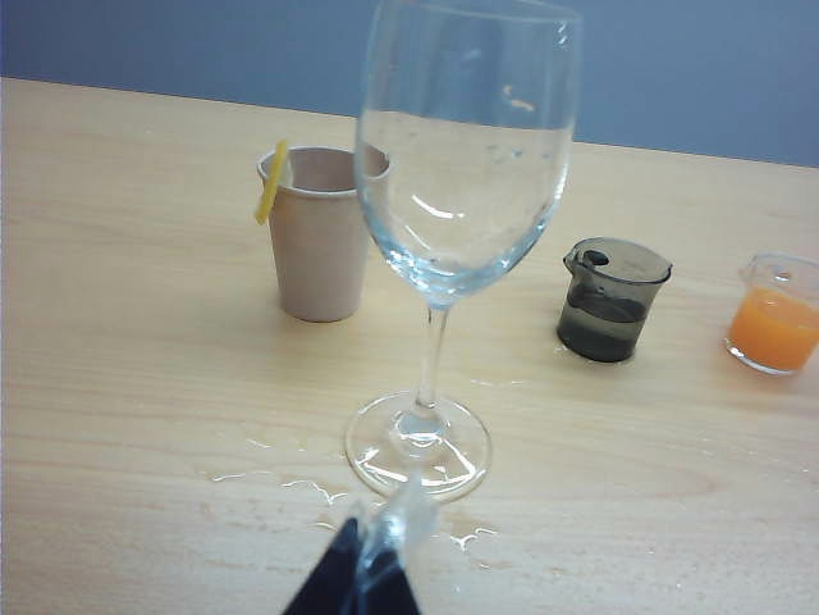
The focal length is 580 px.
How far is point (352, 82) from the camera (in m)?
0.747
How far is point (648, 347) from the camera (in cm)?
38.8
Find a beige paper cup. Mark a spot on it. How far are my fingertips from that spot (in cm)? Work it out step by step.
Where the fingertips would meet: pixel (363, 542), depth ≈ 9.5 cm
Beige paper cup: pixel (320, 236), depth ≈ 33.1 cm
Forward = object depth − fingertip depth = 33.1 − 9.5 = 23.6 cm
Right of the fingertips ≈ -4.8 cm
Down from the fingertips ≈ -7.9 cm
Straight-line distance = √(forward² + right² + down²) = √(23.6² + (-4.8)² + (-7.9)²) = 25.3 cm
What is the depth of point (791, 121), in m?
0.757
